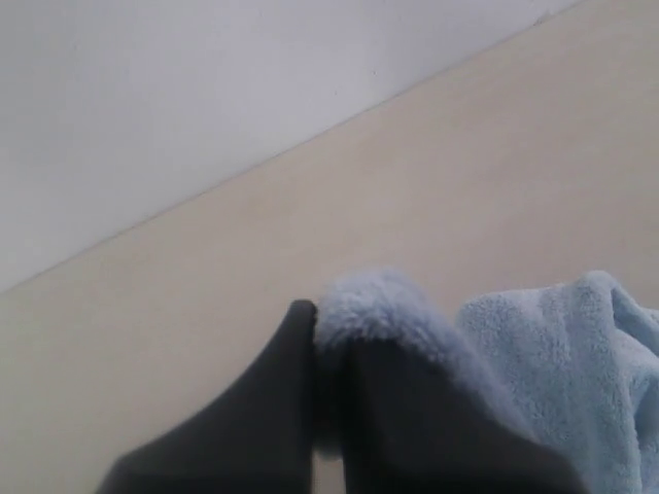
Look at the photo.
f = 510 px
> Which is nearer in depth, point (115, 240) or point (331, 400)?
Point (331, 400).
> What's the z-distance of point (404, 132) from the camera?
About 62.4 cm.
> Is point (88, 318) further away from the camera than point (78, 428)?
Yes.
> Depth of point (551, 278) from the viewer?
About 43.2 cm.
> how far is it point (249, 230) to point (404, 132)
About 22.5 cm.
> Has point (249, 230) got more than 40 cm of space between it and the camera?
Yes.
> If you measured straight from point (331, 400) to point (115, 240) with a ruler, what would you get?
About 66.4 cm.
